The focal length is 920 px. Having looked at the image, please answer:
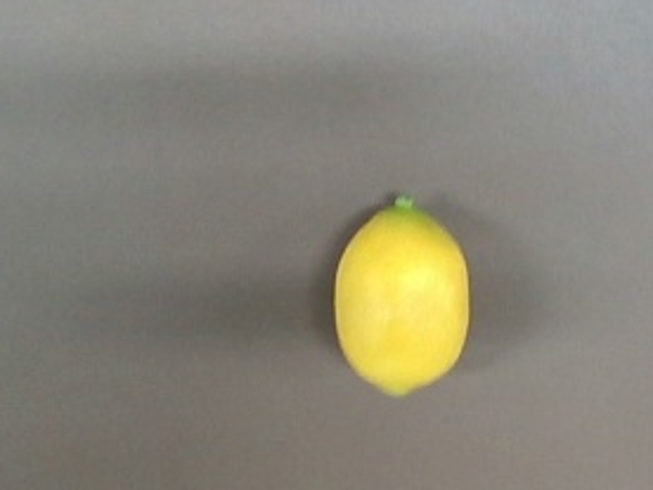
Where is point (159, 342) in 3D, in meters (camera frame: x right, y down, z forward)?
(-0.085, 0.051, 0.491)

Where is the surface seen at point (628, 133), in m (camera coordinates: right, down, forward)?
(0.146, -0.054, 0.431)

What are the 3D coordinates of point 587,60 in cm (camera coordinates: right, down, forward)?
(12.4, -8.7, 42.6)

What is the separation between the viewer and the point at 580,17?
1.384ft

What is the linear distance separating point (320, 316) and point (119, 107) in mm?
140

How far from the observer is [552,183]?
17.41 inches

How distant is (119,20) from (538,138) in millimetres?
205

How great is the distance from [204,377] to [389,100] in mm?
174

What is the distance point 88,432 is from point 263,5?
0.242 metres

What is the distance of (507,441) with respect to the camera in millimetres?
477

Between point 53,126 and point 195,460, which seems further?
point 195,460

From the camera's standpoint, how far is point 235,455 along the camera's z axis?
501mm

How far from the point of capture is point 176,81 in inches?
17.99

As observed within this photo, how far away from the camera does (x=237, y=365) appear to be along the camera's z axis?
0.488 metres

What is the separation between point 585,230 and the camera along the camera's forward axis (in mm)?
445

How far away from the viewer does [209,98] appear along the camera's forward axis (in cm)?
45.6

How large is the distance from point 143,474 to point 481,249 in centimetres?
22.2

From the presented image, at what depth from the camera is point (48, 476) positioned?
0.519 meters

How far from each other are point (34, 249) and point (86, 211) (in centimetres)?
3.4
